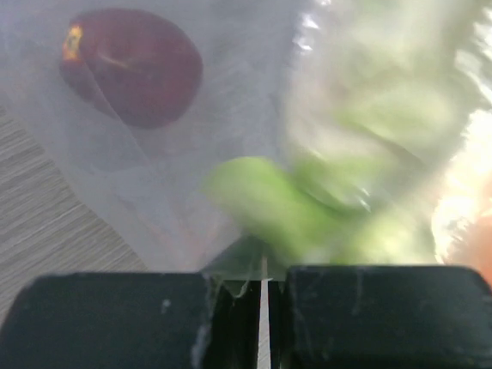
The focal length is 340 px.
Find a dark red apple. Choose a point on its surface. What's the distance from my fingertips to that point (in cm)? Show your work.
Where the fingertips would meet: at (267, 219), depth ≈ 14.9 cm
Dark red apple: at (129, 62), depth ≈ 21.2 cm
Ahead = object depth - fingertip depth = 21.2 - 14.9 = 6.3 cm
Right of the fingertips ≈ -9.0 cm
Down from the fingertips ≈ -9.2 cm
Straight-line distance = √(ahead² + right² + down²) = √(6.3² + (-9.0)² + (-9.2)²) = 14.3 cm
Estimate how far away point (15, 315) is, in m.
0.032
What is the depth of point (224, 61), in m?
0.230
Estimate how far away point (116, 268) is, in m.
0.279
